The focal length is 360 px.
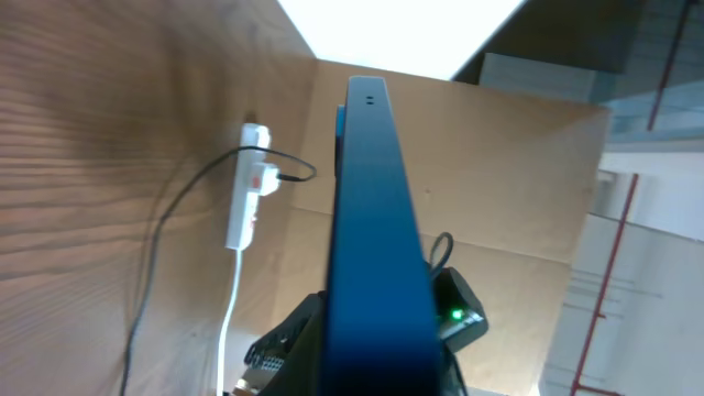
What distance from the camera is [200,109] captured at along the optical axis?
1.375 ft

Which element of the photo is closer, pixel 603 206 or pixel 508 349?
pixel 508 349

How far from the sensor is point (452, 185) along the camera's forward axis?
93.2cm

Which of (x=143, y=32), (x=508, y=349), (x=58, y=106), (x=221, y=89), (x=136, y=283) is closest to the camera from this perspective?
(x=58, y=106)

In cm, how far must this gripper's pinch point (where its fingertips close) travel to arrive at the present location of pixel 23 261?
25.9

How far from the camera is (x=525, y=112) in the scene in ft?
2.890

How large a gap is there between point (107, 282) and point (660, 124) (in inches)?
128.69

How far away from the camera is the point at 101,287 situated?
0.312 meters

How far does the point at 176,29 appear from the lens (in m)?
0.344

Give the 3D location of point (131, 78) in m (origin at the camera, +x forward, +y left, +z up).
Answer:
(0.299, 0.189, 0.101)

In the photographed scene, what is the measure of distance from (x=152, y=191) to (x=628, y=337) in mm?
3488

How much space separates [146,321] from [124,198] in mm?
157

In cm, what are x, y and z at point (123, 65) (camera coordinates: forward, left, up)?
(28.6, 18.7, 10.8)

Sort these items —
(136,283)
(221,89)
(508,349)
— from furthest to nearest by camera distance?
(508,349) → (221,89) → (136,283)

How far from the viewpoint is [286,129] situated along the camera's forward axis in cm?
79.3

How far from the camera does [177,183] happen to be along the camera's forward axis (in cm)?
40.2

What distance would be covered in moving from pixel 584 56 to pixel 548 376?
2.875 m

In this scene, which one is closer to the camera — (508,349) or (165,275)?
(165,275)

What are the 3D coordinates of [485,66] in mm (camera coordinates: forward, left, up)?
(2700, -992, 1000)

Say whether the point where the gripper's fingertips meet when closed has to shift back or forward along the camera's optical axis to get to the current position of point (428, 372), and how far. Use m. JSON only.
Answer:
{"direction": "back", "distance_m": 0.042}

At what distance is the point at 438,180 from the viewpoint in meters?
0.935

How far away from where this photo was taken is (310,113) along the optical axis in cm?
96.0

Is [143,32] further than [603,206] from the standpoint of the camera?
No

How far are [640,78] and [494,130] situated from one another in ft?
8.127

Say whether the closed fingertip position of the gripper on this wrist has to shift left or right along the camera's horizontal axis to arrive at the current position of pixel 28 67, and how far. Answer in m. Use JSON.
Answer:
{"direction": "left", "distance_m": 0.196}

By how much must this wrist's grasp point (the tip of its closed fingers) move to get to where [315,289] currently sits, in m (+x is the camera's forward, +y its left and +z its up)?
(0.942, 0.114, -0.232)

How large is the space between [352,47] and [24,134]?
2.227ft
